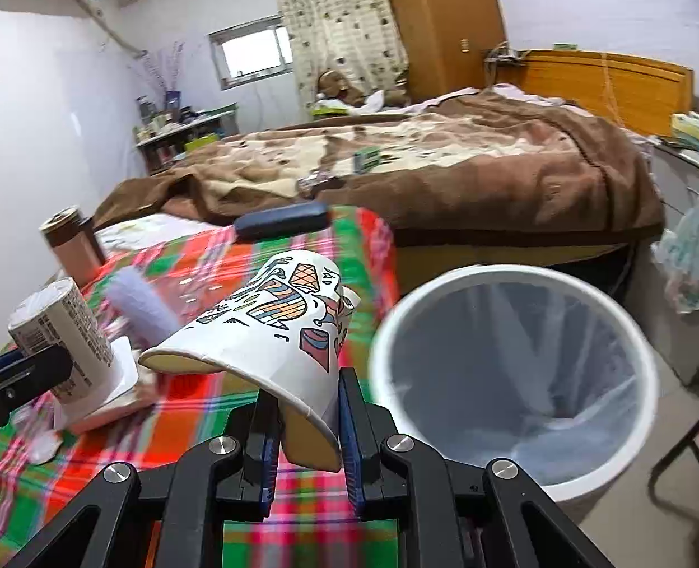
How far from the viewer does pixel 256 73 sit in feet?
7.79

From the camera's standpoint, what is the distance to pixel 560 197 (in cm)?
69.4

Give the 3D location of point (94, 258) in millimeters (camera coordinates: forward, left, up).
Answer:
(498, 456, 50)

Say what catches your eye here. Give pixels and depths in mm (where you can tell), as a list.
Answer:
- crushed patterned paper cup (274, 337): 95 mm
- white trash bin (643, 371)

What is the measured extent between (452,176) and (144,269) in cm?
63.9

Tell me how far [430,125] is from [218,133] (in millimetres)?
1602

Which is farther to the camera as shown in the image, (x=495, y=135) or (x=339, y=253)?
(x=495, y=135)

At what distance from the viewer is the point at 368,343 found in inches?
11.18

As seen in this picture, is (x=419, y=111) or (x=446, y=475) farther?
(x=419, y=111)

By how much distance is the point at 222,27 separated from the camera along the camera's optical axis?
2.07 meters

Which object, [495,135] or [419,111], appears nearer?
[495,135]

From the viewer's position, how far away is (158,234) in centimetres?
78.3

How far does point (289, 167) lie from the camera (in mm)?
996

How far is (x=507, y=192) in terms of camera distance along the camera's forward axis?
694 millimetres

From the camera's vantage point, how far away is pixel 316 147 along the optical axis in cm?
121.6

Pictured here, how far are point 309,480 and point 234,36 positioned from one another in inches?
120.55

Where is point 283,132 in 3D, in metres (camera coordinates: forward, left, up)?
(1.610, 0.317, 0.772)

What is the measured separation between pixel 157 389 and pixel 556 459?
1.268 feet
